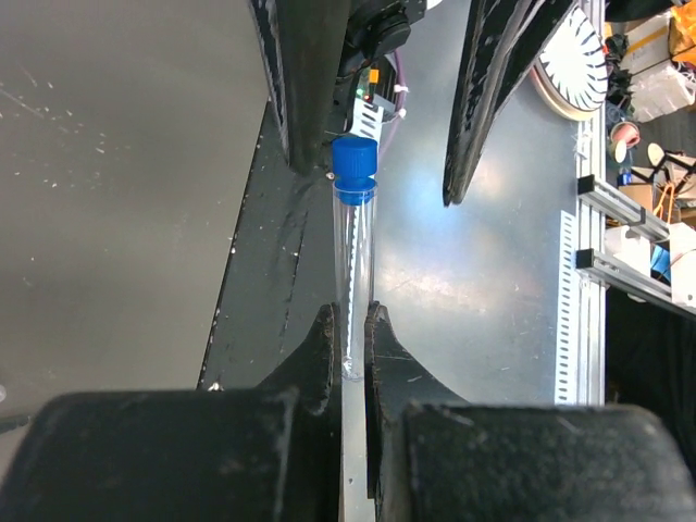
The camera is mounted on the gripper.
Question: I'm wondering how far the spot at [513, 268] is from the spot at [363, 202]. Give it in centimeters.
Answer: 49.4 centimeters

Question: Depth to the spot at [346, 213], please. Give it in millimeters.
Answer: 122 millimeters

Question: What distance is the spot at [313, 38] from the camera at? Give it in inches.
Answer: 4.6 inches

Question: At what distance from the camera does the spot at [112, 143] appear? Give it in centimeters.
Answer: 32.7 centimeters

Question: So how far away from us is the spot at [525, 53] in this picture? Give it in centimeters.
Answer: 12.1 centimeters

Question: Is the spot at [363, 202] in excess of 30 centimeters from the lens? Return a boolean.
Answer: false

